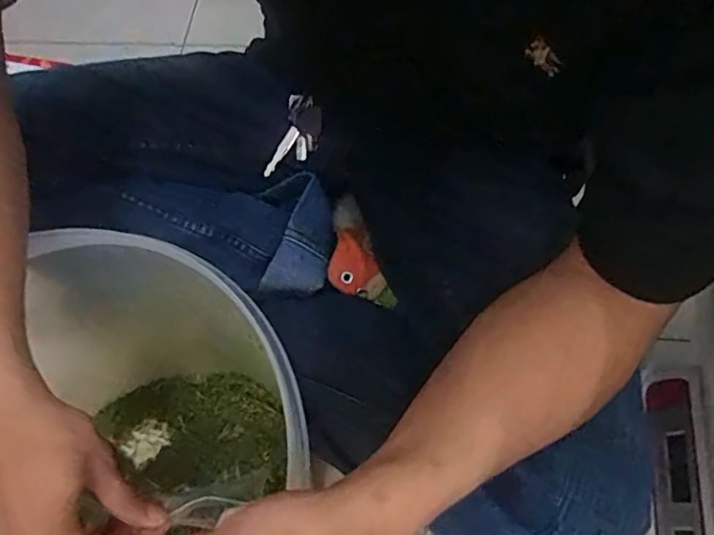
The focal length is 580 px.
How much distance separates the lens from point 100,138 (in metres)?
0.483

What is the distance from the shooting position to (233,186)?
517 millimetres

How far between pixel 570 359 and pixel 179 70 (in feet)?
1.416

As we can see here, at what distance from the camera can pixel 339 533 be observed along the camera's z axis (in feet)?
0.728

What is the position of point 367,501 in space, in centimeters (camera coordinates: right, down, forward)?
(0.4, 9.5, 23.6)

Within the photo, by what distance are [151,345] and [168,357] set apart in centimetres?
2.1

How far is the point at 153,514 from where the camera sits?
37.4 centimetres

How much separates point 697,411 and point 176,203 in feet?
1.515

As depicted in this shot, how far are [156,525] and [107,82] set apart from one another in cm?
36.2

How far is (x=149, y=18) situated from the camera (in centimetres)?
88.9

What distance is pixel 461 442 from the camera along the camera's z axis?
0.874ft

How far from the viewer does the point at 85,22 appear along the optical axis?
0.823m

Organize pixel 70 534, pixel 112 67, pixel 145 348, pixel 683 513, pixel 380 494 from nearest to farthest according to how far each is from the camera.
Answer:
pixel 380 494, pixel 70 534, pixel 683 513, pixel 112 67, pixel 145 348

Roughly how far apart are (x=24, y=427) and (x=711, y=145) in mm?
547

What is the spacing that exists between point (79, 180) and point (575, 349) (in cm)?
39.0

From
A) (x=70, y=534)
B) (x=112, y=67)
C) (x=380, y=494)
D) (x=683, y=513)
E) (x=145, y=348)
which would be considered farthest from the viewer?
(x=145, y=348)

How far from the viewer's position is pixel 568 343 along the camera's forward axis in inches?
12.28

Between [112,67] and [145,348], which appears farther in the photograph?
[145,348]

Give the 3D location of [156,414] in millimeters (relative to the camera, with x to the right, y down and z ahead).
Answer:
(-197, 145, 572)

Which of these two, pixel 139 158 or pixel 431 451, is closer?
pixel 431 451

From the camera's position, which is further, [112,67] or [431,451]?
[112,67]

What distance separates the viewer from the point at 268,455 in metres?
0.513

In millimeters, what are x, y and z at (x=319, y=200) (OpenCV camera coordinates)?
(-34, -61, 527)
